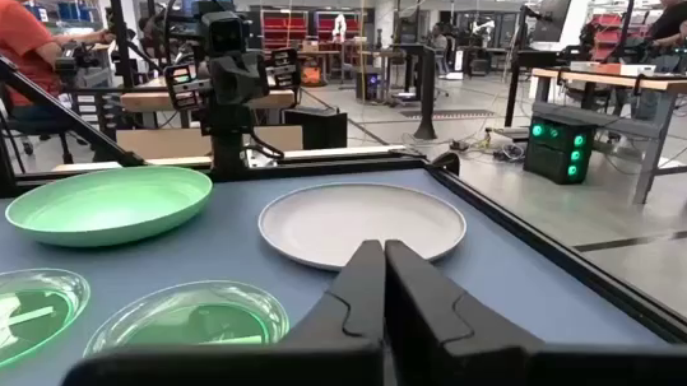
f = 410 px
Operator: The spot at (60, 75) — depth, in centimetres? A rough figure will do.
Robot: 200
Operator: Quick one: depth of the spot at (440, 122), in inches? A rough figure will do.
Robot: 193
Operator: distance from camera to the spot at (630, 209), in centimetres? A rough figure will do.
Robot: 300
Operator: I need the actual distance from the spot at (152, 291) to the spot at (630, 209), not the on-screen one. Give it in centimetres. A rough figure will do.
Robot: 345
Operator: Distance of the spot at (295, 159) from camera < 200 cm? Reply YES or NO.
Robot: YES
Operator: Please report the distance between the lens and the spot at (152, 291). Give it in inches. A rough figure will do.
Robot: 16
